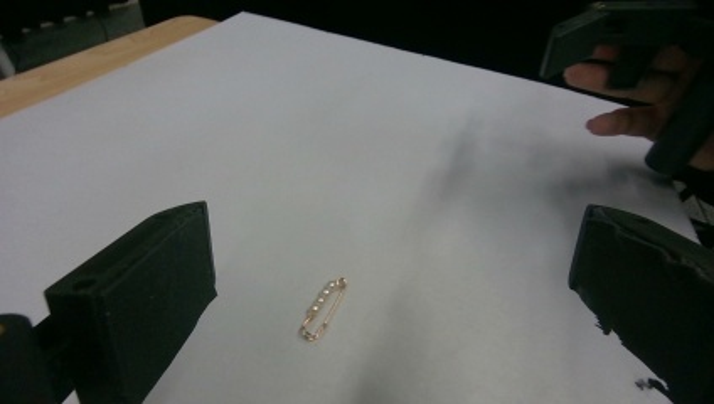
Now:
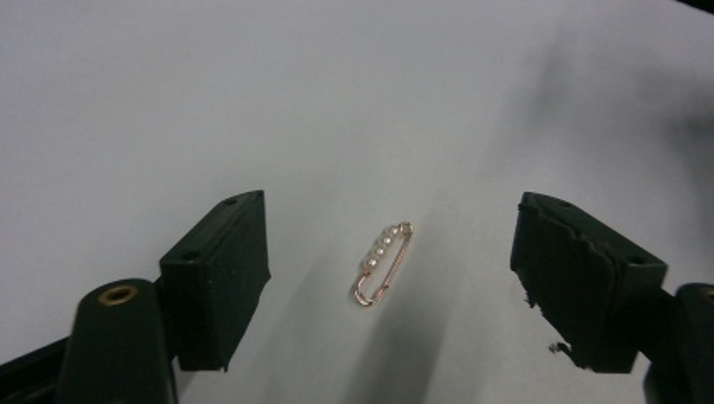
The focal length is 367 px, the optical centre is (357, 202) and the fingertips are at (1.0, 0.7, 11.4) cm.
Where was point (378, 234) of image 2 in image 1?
[320, 288]
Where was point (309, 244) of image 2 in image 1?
[257, 293]
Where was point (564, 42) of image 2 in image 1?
[473, 129]
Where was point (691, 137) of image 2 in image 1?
[570, 196]
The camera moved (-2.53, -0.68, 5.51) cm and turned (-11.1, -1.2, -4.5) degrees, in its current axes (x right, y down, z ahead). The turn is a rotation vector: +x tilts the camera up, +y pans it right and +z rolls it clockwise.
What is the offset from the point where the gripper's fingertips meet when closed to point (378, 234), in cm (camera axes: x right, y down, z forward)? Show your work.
In image 1: (320, 288)
Lens distortion: small
Corrected for the turn = (320, 288) rotated by (11.1, 1.2, 4.5) degrees = (325, 213)
Shift in x = 325 - 378 = -53 px
Pixels from centre = 325 - 357 = -32 px
Depth = (focal length * move right - pixels from centre * move ahead) / shift = (367 * (-2.53) - (-32) * 5.51) / (-53) = (-928.51 - (-176.32)) / (-53) = -752.19 / (-53) = 14.2 cm
Right of the camera = (x - centre x) * depth / focal length = (378 - 357) * 14.2 / 367 = 0.8 cm
Down from the camera = (y - centre y) * depth / focal length = (234 - 202) * 14.2 / 367 = 1.2 cm
From the fingertips = (right, down, depth) - fingertips = (0.8, 1.2, 14.2) - (1.0, 0.7, 11.4) = (-0.2, 0.5, 2.8) cm
Between the fingers? no
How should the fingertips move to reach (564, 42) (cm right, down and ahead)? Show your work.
In image 1: (473, 129)
Lens distortion: small
Corrected for the turn = (473, 129) rotated by (11.1, 1.2, 4.5) degrees = (497, 61)
Shift in x = 497 - 564 = -67 px
Pixels from centre = 497 - 357 = 140 px
Depth = (focal length * move right - pixels from centre * move ahead) / shift = (367 * (-2.53) - 140 * 5.51) / (-67) = (-928.51 - 771.4) / (-67) = -1699.91 / (-67) = 25.4 cm
Right of the camera ~ 14.6 cm
Down from the camera ~ -11.2 cm
From the fingertips = (right, down, depth) - fingertips = (14.6, -11.2, 25.4) - (1.0, 0.7, 11.4) = (13.6, -11.9, 14.0) cm
Between the fingers? no
